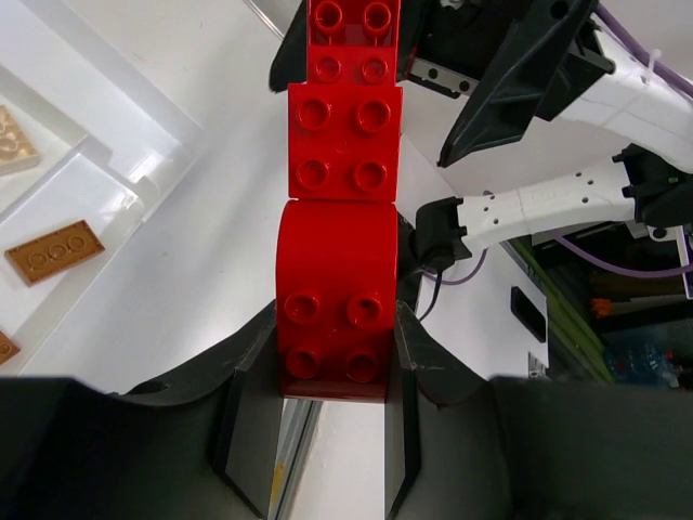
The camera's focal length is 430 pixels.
Operator: At what distance from the camera does the spot at x=135, y=268 appear? A rough figure will do. Say it as you would aloud.
Robot: Four hundred three millimetres.
Operator: Depth estimate for the spot at x=242, y=258, please. A rough figure will do. Say it as you would aloud.
Robot: Four hundred ninety-two millimetres.
Operator: Figure out whether the spot at x=627, y=113 or the spot at x=324, y=52 is nearer the camera.
Robot: The spot at x=324, y=52.
Operator: What depth would a depth sensor at the camera report for the spot at x=483, y=92? A rough figure will do. Say it as you would aloud.
Robot: One hundred eighty-two millimetres.
Operator: What distance separates the spot at x=552, y=225 from the camera? A rough figure will do. Say it as you would aloud.
Robot: Five hundred seventeen millimetres.
